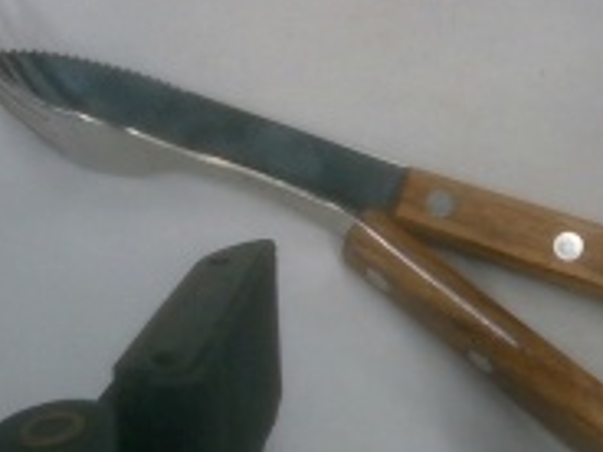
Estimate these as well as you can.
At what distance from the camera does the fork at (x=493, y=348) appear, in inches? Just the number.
5.4
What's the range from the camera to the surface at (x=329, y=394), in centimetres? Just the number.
15.1
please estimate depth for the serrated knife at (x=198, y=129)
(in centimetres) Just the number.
16.3
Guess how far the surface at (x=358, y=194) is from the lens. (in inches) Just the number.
6.0
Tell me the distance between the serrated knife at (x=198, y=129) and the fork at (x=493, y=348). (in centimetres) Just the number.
8.0
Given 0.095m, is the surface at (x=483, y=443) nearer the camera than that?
No.
